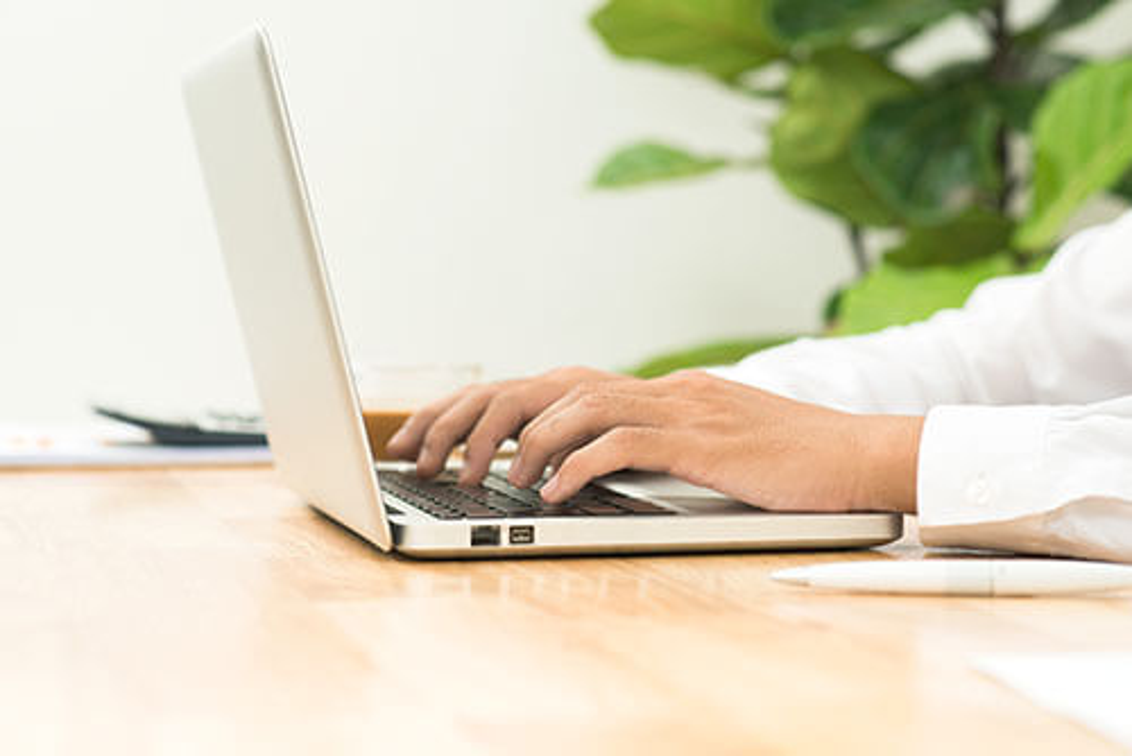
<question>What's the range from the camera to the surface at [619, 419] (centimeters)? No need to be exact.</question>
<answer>Roughly 96 centimeters from the viewpoint.</answer>
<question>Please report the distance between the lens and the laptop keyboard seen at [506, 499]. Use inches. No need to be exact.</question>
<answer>I'd say 39 inches.</answer>
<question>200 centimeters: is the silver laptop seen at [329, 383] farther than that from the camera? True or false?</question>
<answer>false</answer>
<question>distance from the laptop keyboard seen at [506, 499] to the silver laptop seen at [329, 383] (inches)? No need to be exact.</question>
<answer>Looks like 5 inches.</answer>
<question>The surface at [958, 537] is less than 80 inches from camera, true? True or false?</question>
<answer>true</answer>
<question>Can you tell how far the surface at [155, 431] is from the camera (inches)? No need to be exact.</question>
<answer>I'd estimate 51 inches.</answer>
